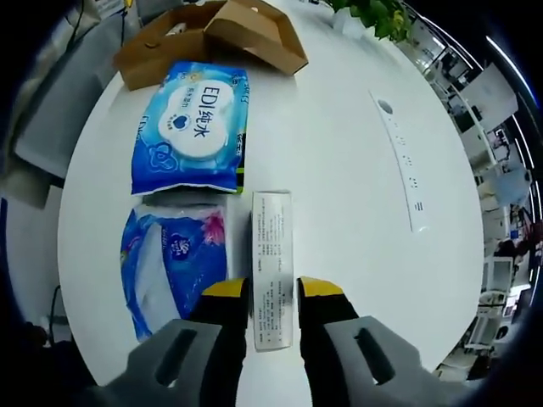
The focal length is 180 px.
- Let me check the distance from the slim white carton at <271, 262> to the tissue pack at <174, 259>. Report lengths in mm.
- Best guess: 69 mm.
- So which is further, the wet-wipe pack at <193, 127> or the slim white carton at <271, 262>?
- It's the wet-wipe pack.
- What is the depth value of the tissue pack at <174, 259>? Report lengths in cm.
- Maybe 10.7 cm.
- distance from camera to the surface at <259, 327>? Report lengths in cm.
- 9.6 cm from the camera.
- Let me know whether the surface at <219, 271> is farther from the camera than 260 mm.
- No.
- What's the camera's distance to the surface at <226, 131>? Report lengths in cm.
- Depth: 15.8 cm.
